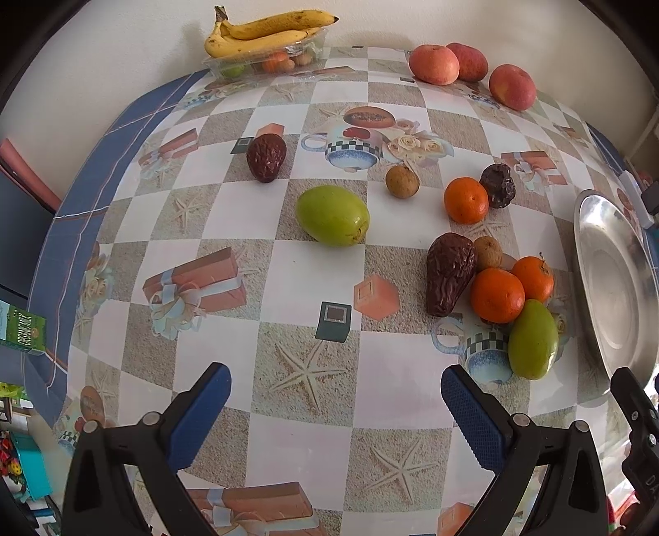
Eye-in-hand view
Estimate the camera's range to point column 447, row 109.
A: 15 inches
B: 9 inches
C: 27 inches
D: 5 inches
B
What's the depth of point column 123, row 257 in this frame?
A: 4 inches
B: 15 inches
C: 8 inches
C
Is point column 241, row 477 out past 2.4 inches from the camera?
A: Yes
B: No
A
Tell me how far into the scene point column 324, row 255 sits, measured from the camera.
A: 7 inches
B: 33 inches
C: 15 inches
A
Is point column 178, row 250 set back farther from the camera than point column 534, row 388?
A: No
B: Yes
B
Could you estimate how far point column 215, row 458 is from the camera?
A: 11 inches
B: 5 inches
B
